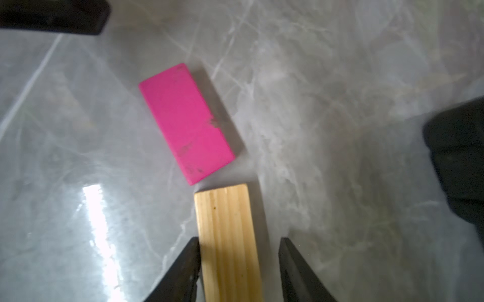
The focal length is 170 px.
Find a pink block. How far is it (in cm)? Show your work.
Pixel: (194, 136)
Edge pixels: (159, 73), (212, 172)
Apparent size = √((212 − 159)² + (172 − 73)²) = 112 px
True size ≈ 5.9 cm
Distance from the camera = focal length × true size ÷ apparent size = 170 × 5.9 ÷ 112 = 9.0 cm
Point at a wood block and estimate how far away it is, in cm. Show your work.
Pixel: (231, 271)
Edge pixels: (200, 250), (255, 242)
Apparent size = √((255 − 200)² + (250 − 242)²) = 56 px
True size ≈ 2.9 cm
Distance from the camera = focal length × true size ÷ apparent size = 170 × 2.9 ÷ 56 = 8.8 cm
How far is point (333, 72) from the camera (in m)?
0.125
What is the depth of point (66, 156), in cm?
9.7
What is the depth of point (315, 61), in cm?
12.5
